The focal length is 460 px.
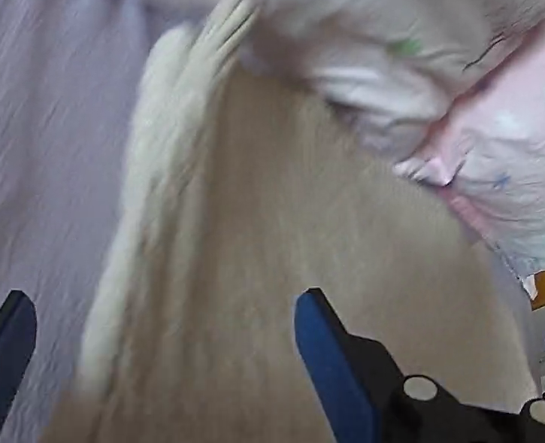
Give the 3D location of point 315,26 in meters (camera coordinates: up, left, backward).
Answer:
(0.112, -0.029, -0.254)

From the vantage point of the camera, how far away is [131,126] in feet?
0.574

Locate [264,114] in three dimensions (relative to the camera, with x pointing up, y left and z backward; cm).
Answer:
(5.9, 0.3, -25.2)

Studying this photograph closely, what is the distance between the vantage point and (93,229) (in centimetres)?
14.7

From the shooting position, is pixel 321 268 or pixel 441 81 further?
pixel 441 81

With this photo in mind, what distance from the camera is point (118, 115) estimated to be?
0.567 feet

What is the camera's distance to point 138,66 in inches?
7.54

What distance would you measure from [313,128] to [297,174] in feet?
0.168

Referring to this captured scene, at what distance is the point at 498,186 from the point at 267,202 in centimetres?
34.2

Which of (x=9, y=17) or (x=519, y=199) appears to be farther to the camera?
(x=519, y=199)

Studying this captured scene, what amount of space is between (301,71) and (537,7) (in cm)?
20.8

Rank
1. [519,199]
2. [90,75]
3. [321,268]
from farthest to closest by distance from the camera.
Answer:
[519,199] → [321,268] → [90,75]

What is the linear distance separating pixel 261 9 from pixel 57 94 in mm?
132

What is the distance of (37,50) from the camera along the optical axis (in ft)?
0.499

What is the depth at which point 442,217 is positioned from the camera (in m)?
0.426

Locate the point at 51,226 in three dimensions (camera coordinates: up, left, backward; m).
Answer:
(-0.002, 0.069, -0.134)

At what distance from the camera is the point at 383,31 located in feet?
0.865

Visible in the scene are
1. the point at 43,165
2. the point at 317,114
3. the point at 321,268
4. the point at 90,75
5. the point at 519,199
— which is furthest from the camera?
the point at 519,199

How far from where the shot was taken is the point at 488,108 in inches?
15.97

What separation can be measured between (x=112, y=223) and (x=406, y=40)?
22.2 cm

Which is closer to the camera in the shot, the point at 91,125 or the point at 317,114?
the point at 91,125

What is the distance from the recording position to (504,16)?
29.5 centimetres

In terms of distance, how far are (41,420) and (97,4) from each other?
0.177 metres
